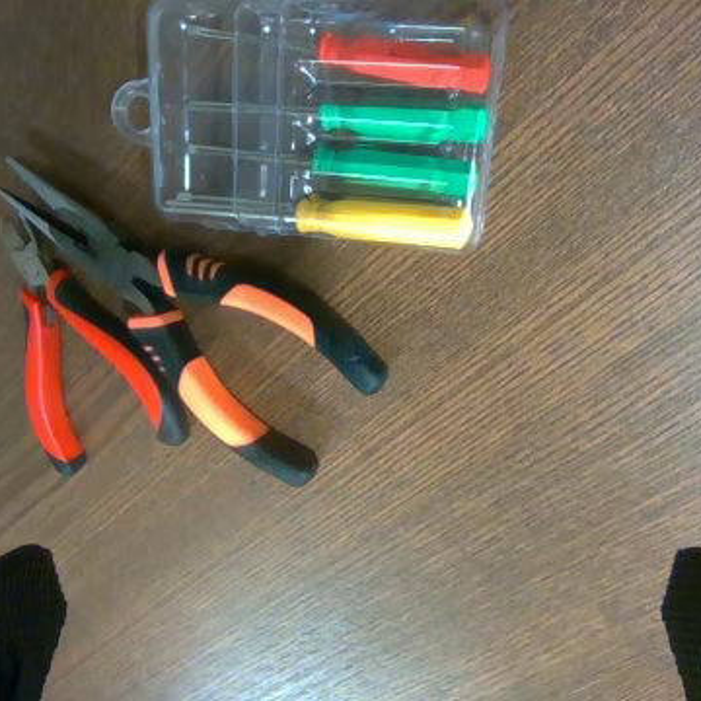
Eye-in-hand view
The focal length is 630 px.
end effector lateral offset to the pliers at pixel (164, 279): Left 7 centimeters.
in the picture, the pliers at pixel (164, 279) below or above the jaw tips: Above.
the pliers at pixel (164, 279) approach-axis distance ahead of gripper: 15 centimeters.
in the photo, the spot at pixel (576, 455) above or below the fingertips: Above.
